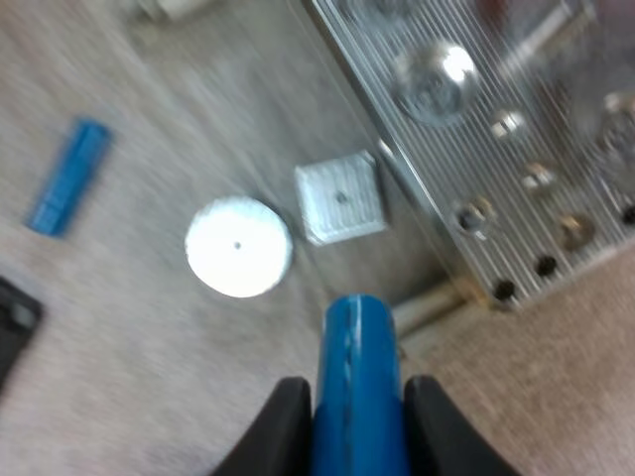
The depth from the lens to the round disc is 30.4cm.
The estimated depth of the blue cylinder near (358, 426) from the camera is 9.6cm.
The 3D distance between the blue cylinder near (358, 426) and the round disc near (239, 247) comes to 21.5cm.
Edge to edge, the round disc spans 5.3cm.
